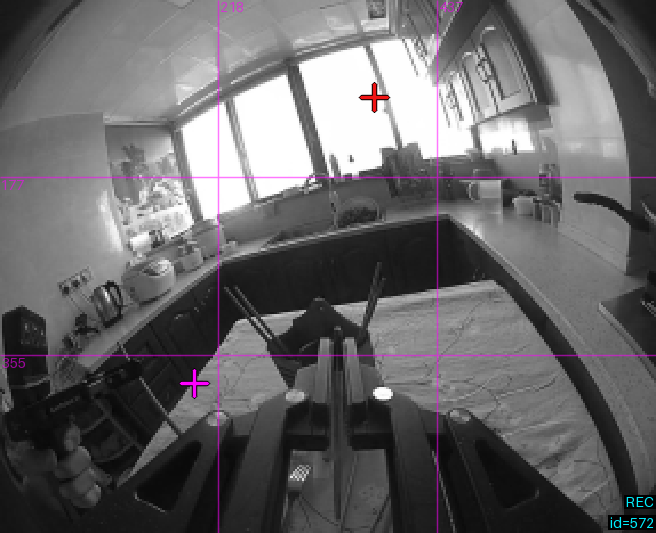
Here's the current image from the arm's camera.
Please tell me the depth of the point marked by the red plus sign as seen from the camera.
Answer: about 1.60 m
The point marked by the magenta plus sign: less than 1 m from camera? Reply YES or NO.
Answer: YES
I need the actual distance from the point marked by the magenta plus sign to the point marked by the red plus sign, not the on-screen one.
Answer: about 2.13 m
